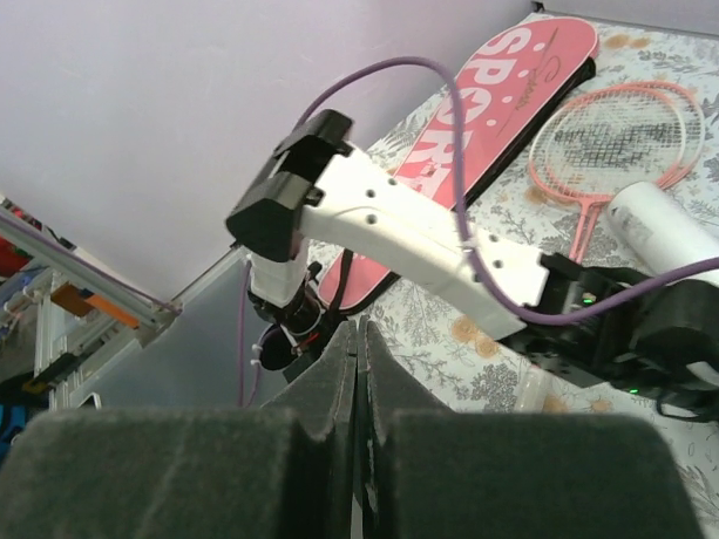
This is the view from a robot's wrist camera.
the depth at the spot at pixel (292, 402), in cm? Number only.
8.2
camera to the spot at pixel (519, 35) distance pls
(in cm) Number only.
88.8
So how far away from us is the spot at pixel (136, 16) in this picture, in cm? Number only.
67.3
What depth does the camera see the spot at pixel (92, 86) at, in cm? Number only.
68.9
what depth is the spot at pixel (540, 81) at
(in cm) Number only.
77.9
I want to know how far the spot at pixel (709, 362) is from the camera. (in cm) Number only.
27.5
